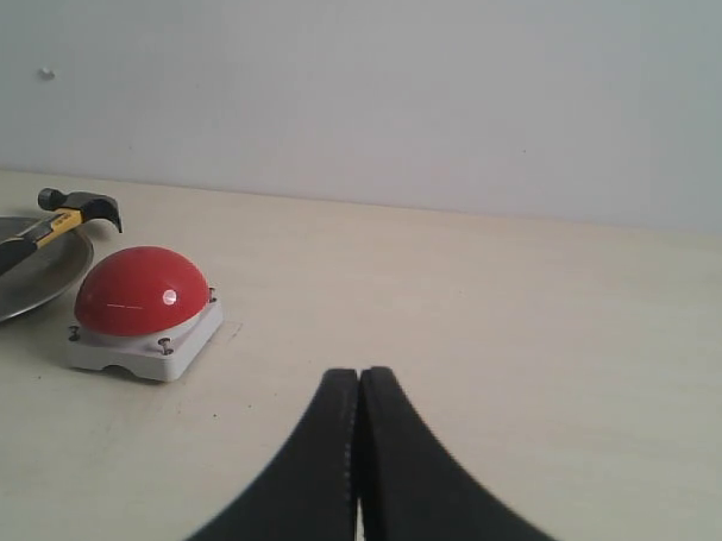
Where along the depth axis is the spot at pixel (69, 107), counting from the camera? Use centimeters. 67.1 cm
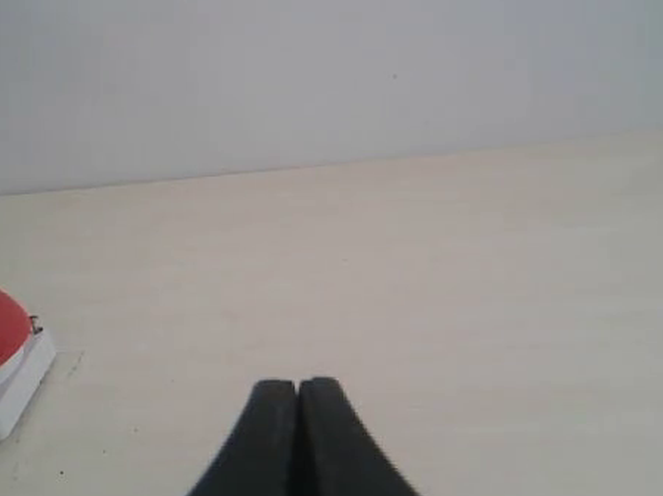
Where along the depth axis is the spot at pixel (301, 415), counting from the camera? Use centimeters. 10.2 cm
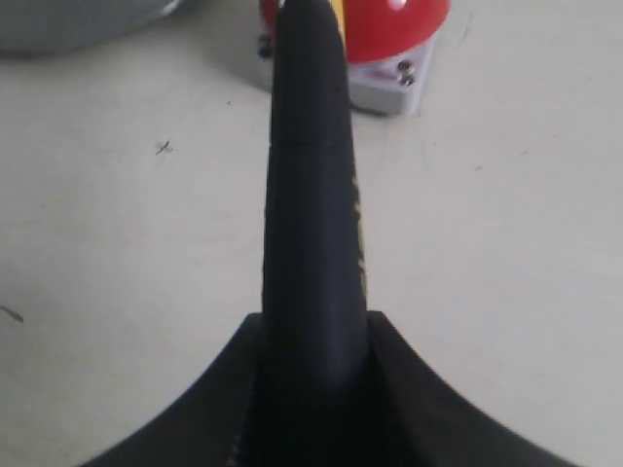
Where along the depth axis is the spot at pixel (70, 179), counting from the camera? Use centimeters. 24.5 cm
